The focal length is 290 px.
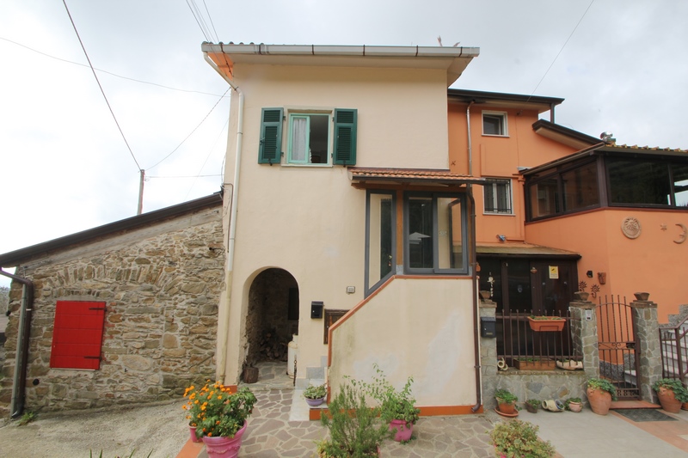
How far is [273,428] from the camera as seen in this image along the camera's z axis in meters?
4.87

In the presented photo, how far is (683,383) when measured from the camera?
568 cm

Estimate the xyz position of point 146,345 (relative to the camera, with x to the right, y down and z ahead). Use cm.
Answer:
(-423, 249, 621)

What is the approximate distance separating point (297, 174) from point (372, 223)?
2.14 m

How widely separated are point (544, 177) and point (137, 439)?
11.7m

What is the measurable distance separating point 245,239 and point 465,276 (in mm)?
4750

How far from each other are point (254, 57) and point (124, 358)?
7.32 metres

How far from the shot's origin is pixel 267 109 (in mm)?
6957

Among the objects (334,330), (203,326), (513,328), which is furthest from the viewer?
(513,328)

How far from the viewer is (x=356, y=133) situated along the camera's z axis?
6.97 metres

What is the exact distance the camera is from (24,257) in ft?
20.5

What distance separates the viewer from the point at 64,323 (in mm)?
6195

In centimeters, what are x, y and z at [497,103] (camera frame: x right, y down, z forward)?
(505, -413, 953)

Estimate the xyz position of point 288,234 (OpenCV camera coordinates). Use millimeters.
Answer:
(-1265, 118, 6602)

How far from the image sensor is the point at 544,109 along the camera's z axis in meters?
9.88

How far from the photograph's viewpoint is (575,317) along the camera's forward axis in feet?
19.2

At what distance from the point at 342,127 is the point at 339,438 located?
6.03 m

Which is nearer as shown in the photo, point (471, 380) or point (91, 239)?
point (471, 380)

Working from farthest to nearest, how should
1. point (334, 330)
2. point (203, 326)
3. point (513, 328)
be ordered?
point (513, 328), point (203, 326), point (334, 330)

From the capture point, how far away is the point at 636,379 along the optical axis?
19.1ft

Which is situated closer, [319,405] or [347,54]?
[319,405]

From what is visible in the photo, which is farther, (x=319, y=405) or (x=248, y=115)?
(x=248, y=115)

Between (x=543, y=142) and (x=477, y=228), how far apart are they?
13.1 ft
